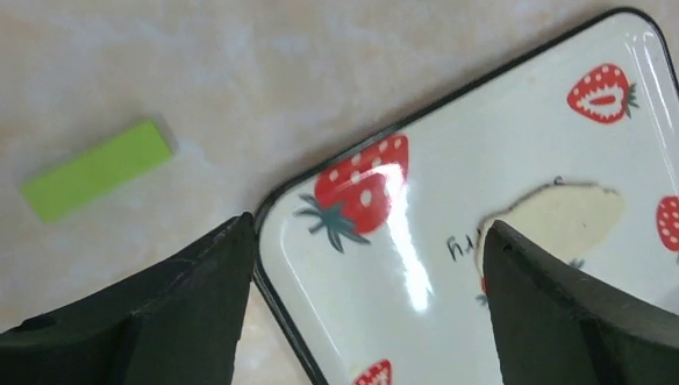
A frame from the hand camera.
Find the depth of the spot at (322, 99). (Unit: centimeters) Approximately 32.1 centimeters.
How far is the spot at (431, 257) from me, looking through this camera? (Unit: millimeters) Approximately 353 millimeters.
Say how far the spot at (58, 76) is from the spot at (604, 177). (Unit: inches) Approximately 15.1 inches.
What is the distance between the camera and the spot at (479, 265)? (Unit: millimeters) Approximately 364 millimeters.
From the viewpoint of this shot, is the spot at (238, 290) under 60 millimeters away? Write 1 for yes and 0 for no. 0
